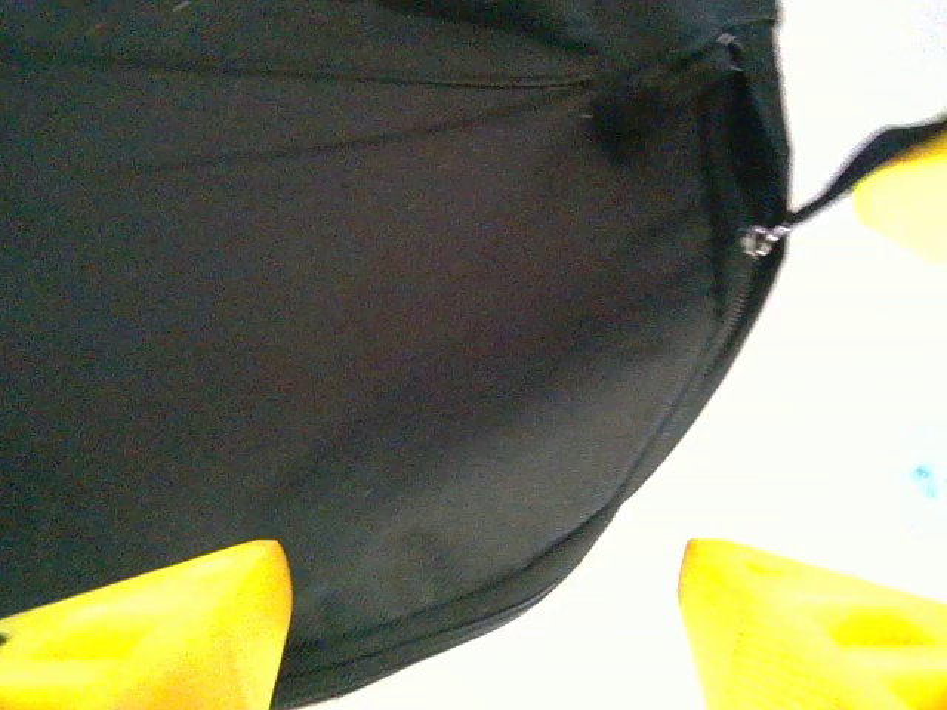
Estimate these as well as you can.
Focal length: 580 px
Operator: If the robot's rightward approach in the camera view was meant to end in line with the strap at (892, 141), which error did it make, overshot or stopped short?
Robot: stopped short
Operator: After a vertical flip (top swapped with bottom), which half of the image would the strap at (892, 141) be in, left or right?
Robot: right
